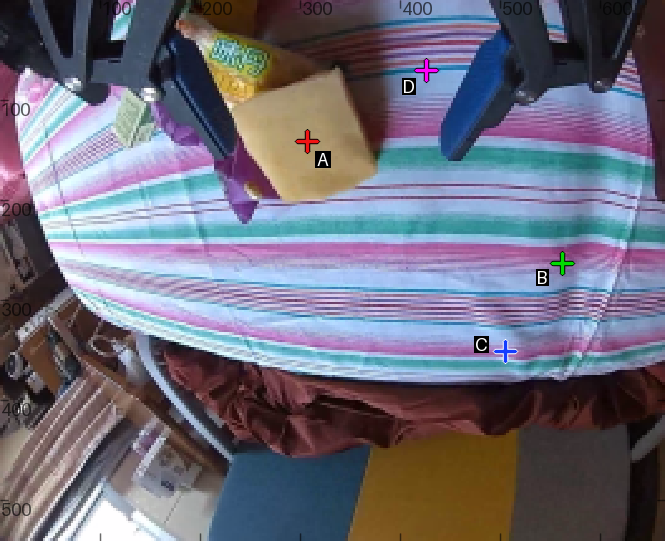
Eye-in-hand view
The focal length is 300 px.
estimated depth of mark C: 219 mm
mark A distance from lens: 133 mm
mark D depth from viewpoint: 133 mm
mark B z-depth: 167 mm
